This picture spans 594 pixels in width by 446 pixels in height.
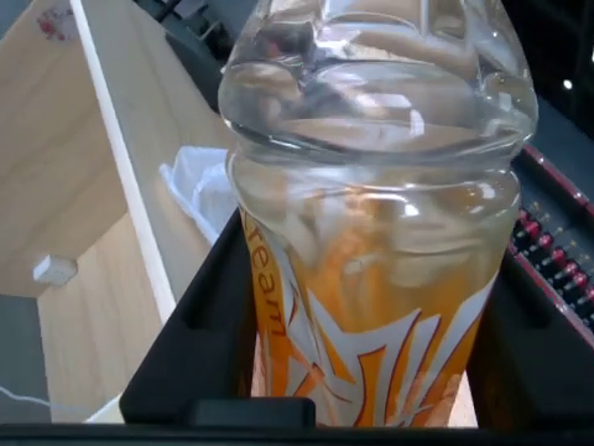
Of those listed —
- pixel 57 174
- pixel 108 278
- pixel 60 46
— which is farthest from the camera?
pixel 108 278

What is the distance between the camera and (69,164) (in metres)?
1.104

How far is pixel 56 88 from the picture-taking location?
3.131 feet

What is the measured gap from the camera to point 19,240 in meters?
1.226

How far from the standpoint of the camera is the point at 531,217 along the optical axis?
1.975 m

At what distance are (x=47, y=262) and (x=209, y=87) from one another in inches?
32.68

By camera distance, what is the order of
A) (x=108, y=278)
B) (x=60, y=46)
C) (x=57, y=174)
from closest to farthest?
(x=60, y=46), (x=57, y=174), (x=108, y=278)

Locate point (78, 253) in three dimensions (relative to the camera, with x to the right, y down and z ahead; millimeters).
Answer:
(-710, 100, 1360)

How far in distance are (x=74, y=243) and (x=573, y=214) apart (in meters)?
2.206

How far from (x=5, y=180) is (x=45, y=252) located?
0.300 metres

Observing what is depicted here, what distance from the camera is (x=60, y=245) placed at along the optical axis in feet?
4.278

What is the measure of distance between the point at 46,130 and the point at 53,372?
79.0 cm

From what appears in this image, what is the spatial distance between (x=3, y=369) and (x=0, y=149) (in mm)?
661

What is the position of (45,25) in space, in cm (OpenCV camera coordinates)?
(-52.2, -41.1, 86.7)

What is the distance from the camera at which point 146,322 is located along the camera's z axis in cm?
119.5

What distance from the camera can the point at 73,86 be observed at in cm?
96.7

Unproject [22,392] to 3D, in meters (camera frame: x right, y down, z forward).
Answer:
(-0.801, 0.496, 1.228)

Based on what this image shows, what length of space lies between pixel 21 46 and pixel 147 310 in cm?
72.4

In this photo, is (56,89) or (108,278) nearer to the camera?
(56,89)

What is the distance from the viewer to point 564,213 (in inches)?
76.77

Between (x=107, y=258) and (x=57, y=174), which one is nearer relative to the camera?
(x=57, y=174)

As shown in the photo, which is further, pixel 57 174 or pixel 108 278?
pixel 108 278

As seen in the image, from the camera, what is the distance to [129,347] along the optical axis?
3.947 ft
